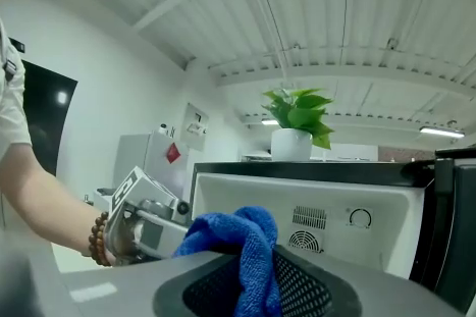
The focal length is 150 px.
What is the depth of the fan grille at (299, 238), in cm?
37.5
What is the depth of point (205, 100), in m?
2.355
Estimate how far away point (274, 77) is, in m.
2.174
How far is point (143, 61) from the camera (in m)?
1.371
